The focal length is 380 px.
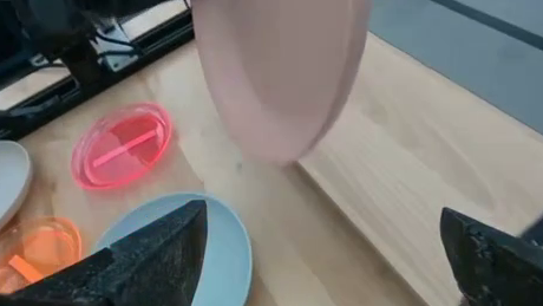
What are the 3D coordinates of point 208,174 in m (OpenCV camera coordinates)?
(-0.080, 0.027, 0.490)

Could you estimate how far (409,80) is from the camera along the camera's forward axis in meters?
0.44

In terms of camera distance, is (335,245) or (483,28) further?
(483,28)

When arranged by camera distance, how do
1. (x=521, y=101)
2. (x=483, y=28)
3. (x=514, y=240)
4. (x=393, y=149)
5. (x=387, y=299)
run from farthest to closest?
(x=483, y=28)
(x=521, y=101)
(x=393, y=149)
(x=387, y=299)
(x=514, y=240)

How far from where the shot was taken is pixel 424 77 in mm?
434

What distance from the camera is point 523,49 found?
5.310 feet

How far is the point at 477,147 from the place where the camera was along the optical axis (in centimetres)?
36.4

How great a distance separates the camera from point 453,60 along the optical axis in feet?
5.53

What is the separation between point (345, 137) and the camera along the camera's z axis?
0.41 m

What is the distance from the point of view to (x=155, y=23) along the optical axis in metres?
0.74

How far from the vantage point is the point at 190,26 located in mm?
694

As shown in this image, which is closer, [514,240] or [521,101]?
[514,240]

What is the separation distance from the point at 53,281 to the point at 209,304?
34.3 centimetres

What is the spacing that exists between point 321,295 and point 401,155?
0.16m

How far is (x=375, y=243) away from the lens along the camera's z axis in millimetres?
335

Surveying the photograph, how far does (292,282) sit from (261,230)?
69mm

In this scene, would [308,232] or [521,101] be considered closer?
[308,232]

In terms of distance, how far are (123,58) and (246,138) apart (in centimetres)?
49.0

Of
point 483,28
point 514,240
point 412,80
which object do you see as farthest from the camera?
point 483,28

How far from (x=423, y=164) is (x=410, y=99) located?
0.09m

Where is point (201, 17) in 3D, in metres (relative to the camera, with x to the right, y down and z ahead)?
(-0.056, -0.108, 0.303)

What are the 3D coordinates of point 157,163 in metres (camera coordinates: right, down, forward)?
(-0.155, 0.014, 0.525)

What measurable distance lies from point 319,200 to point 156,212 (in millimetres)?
193
